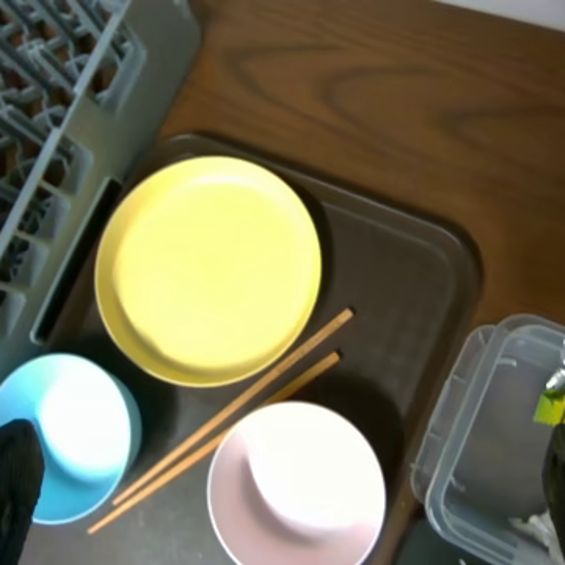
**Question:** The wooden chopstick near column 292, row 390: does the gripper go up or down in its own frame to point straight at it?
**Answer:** down

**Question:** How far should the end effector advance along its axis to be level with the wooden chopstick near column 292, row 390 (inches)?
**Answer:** 10.0 in

